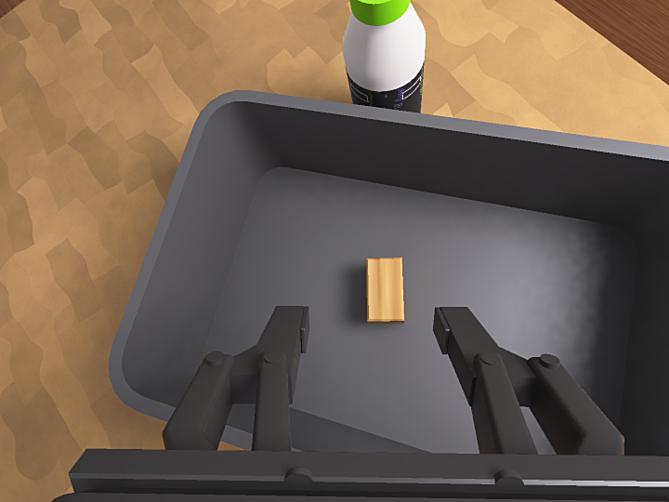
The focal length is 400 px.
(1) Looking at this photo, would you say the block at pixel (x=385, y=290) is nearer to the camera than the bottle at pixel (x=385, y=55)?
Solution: Nope.
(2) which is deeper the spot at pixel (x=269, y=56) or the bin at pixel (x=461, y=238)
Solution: The spot at pixel (x=269, y=56).
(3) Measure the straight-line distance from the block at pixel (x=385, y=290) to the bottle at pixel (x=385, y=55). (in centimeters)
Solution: 13.5 cm.
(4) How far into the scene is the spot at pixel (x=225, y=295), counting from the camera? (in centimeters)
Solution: 29.8 cm.
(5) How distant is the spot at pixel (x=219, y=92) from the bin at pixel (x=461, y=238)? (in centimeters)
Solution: 23.8 cm.
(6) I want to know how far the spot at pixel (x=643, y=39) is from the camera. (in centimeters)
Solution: 118.6 cm.
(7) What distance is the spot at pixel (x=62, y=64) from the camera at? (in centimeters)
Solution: 38.9 cm.
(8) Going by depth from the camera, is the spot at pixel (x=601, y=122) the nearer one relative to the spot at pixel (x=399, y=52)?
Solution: Nope.
